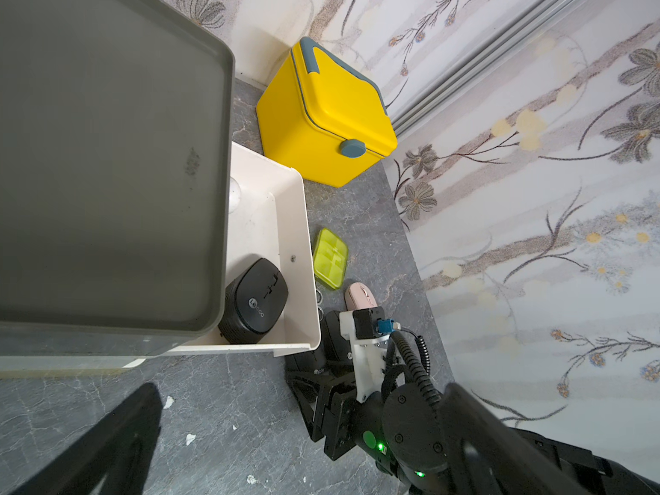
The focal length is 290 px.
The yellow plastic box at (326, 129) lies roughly 40.7 centimeters from the fingertips.
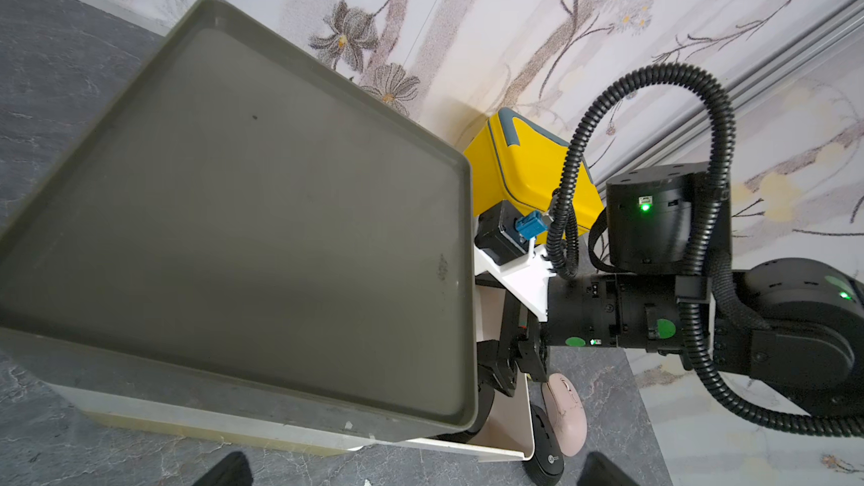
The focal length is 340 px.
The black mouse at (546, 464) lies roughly 42.7 centimeters from the fingertips.
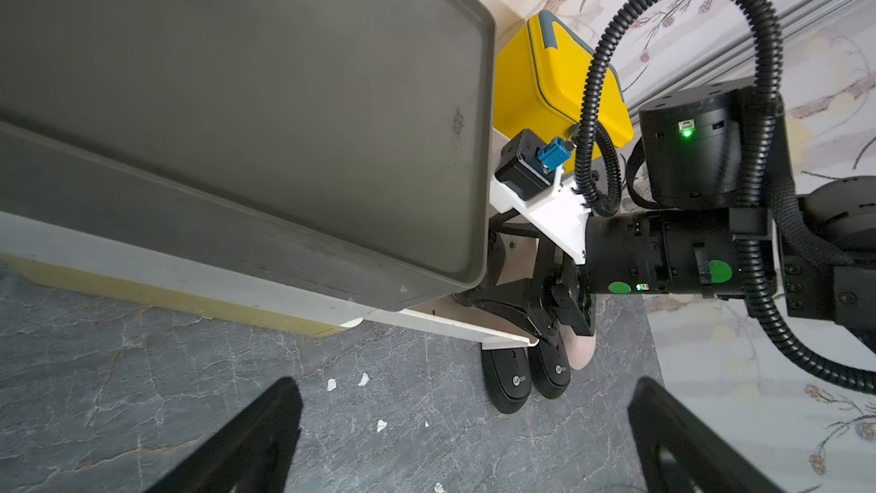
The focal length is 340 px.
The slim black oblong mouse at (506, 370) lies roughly 32.8 centimeters from the fingertips.
